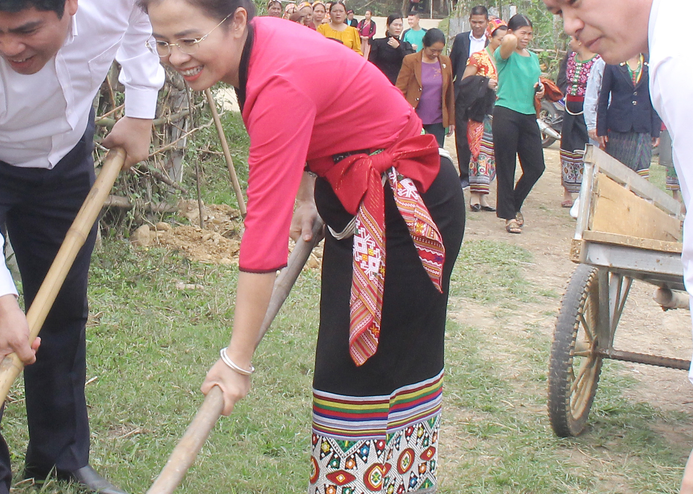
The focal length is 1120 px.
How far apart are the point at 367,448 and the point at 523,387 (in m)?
2.55

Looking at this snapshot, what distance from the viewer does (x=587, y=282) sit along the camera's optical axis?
14.5 feet

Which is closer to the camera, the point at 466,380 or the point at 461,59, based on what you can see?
the point at 466,380

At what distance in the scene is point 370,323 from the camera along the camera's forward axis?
267 cm

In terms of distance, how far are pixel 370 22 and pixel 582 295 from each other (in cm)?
1106

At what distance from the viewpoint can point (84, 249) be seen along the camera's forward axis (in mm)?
3306

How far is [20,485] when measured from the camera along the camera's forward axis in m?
3.40

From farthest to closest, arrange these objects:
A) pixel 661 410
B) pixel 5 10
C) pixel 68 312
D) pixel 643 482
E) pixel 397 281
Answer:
pixel 661 410, pixel 643 482, pixel 68 312, pixel 397 281, pixel 5 10

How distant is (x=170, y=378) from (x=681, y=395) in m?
2.38

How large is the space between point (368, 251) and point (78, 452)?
1.33 m

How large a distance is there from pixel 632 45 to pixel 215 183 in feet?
21.9

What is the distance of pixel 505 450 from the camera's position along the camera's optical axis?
4390 millimetres

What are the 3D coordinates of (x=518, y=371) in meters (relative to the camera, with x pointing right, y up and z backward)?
(0.80, -0.59, -5.48)

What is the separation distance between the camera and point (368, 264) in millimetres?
2671

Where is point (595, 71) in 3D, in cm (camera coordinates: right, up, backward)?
(186, 133, -883)

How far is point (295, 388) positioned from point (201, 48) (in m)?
2.48

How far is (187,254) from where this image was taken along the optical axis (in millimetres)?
6751

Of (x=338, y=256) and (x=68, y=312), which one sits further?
(x=68, y=312)

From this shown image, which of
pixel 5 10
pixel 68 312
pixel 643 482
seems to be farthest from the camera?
pixel 643 482

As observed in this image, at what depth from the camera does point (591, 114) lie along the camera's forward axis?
8.84 m

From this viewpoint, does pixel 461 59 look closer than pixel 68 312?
No

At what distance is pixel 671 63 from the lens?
201 cm

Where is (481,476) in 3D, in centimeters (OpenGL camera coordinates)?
(47, -82, -408)
